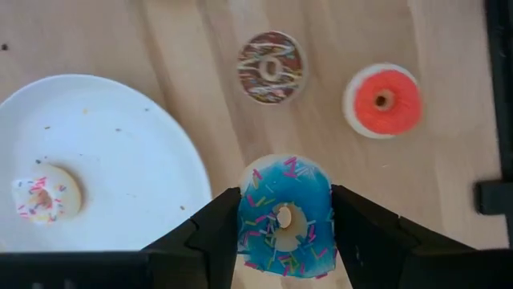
Prompt: Lateral shift needed to align the end effector with the small white-pink donut at (46, 193) in centimetres? Round it. Write numbers in words.
Response: left eighteen centimetres

Prompt: Approach-axis distance from fingertips to the small brown donut at (271, 66), please. [centimetres] Round it. Write numbers in words.
Response: nine centimetres

Prompt: How far to go forward till I'm level with the small white-pink donut at (46, 193) in centimetres? Round it. Write numbers in words.
Response: nine centimetres

Prompt: How far ahead, along the approach direction, is the white plate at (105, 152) from the gripper fingers in centimetres? Round it. Write numbers in words.
Response: ten centimetres

Prompt: How far must you still advance to be level with the small red donut at (383, 101) in centimetres? Round it. Write numbers in words.
Response: eight centimetres

Prompt: The small red donut at (383, 101), left or right of the fingertips, and how much in centimetres? Round it. Write numbers in words.
Response: right seven centimetres

Prompt: Is the small blue sprinkled donut at (282, 189) less than 4 centimetres from the gripper's fingertips? Yes or no?
Response: yes

